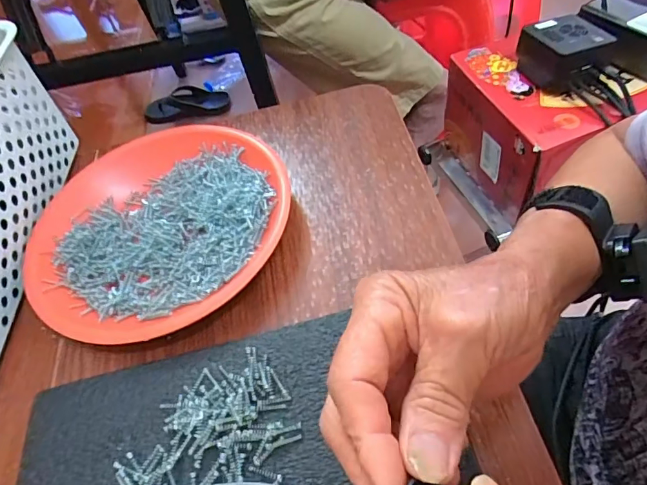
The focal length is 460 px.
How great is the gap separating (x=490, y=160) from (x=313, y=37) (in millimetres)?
291

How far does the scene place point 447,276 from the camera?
0.190 m

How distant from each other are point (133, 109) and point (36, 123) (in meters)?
0.962

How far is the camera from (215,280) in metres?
0.318

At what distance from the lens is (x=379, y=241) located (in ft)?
1.104

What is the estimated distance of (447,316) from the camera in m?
0.173

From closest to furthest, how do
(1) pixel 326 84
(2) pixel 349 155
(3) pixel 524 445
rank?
(3) pixel 524 445 → (2) pixel 349 155 → (1) pixel 326 84

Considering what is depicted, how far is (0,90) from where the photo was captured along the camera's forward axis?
0.352 meters

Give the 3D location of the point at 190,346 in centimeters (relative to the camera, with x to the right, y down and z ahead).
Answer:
(-8.8, 6.9, 31.5)

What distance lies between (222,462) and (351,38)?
0.576 m

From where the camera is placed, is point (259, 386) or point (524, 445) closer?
point (524, 445)

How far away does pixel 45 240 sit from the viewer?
362 millimetres

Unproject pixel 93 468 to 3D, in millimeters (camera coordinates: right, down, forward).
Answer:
(-129, 128, 270)

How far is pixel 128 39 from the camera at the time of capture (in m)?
1.483

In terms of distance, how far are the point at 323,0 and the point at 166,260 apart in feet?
1.435

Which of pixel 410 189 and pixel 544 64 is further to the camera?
pixel 544 64

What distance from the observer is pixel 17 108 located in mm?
367

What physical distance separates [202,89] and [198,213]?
1.043 meters

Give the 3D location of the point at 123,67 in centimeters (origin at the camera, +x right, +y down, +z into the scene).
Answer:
(-25.7, -22.7, 60.3)

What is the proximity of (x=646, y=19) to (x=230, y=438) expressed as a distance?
1.917ft

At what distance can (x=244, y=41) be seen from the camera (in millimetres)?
588

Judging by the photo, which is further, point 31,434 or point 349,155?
point 349,155

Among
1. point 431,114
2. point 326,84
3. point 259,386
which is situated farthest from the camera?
point 431,114
